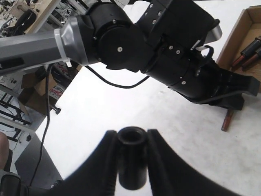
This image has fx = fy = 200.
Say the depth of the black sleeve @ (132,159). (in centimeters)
11 centimeters

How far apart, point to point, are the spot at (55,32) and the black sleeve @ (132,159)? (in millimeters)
198 millimeters

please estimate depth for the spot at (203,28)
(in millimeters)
255 millimeters

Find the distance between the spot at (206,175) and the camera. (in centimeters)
33 centimeters

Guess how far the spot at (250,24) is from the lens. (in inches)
16 inches

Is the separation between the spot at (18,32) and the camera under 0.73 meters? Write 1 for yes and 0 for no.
0

